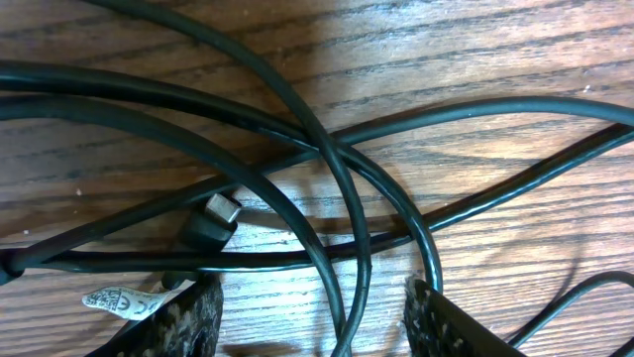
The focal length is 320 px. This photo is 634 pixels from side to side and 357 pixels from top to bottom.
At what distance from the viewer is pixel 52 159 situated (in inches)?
3.00

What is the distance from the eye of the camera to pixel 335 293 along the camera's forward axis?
95 millimetres

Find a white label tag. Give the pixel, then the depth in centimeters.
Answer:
(120, 299), 8.2 centimeters

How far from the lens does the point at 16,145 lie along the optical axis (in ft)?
0.241

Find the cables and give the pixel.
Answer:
(327, 149)

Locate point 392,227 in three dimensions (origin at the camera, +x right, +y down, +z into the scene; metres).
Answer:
(0.023, 0.015, 0.099)

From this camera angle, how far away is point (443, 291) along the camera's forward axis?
0.379 ft

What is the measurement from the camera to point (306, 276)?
4.09 inches

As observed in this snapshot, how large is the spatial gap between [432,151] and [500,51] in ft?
0.095

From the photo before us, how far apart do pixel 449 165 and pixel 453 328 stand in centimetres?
4.4

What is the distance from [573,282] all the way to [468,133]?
0.085 metres

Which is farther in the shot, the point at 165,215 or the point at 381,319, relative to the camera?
the point at 381,319

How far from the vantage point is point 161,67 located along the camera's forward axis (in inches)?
2.76

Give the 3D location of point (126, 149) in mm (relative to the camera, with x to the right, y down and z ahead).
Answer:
(-46, -7, 77)

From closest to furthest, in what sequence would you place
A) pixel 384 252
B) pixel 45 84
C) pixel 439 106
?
pixel 45 84 < pixel 439 106 < pixel 384 252

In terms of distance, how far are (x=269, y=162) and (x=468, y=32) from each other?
0.185ft

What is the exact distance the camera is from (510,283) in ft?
0.388

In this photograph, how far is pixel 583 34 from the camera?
0.256ft

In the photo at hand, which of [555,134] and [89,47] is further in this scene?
[555,134]
